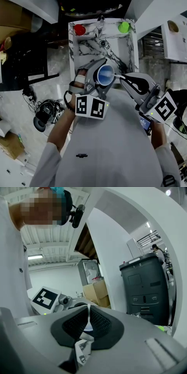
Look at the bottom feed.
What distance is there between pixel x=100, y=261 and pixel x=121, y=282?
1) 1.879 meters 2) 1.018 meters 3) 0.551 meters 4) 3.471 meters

3

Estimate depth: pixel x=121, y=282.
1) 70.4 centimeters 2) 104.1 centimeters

2

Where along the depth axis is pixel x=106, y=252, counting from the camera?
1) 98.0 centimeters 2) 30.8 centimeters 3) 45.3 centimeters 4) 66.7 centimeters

1

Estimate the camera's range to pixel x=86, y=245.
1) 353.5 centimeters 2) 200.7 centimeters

2

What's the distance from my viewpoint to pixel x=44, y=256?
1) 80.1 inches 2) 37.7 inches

1

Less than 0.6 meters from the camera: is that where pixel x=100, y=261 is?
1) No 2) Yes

1

